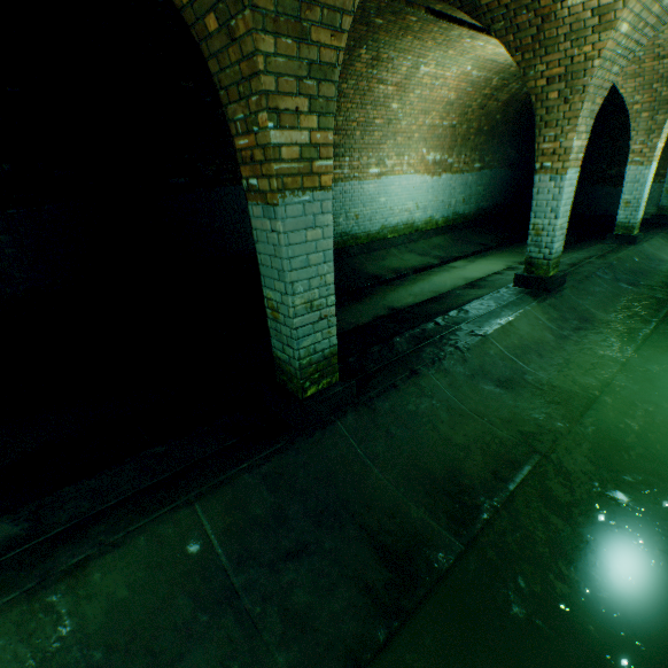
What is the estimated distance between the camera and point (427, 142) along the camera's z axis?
10304 mm

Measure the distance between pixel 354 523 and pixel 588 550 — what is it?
1.61m

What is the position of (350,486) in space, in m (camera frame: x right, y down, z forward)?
(0.13, 1.16, 2.83)

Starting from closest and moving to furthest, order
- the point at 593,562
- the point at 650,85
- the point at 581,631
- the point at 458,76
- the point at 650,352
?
the point at 581,631 < the point at 593,562 < the point at 650,352 < the point at 650,85 < the point at 458,76

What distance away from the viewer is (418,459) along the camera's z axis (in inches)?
122

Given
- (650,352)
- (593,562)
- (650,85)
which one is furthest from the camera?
(650,85)

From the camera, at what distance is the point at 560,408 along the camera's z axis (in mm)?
3714

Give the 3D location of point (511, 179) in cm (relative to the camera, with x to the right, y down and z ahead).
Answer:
(692, -602, 1400)

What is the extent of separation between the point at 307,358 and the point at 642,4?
565 cm

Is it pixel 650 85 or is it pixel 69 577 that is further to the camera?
pixel 650 85

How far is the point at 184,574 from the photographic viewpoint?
2233 mm

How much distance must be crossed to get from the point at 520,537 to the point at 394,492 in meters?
0.93

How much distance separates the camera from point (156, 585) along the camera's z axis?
217 centimetres

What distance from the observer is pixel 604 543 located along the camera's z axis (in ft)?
8.26

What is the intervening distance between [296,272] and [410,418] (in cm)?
174

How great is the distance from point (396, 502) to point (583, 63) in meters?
5.80

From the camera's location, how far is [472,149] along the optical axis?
1178 centimetres

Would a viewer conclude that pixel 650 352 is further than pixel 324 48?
Yes

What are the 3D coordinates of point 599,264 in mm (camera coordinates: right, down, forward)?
(5486, -1437, 7386)

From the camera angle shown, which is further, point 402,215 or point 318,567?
point 402,215

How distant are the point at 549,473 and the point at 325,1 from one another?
12.5 feet

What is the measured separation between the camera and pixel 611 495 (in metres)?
2.87

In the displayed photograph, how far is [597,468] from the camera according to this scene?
312 centimetres
